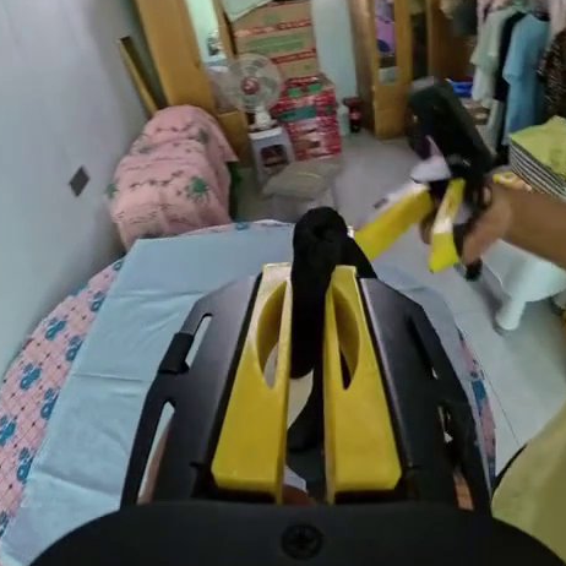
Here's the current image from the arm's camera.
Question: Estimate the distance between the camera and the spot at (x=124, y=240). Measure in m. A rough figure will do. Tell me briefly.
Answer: Depth: 2.1 m.

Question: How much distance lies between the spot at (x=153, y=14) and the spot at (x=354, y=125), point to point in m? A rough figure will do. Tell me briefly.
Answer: Straight line: 2.8 m.

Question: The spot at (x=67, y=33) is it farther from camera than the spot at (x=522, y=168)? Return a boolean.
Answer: True

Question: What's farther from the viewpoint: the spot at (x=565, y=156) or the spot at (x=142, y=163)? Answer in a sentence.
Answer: The spot at (x=142, y=163) is more distant.

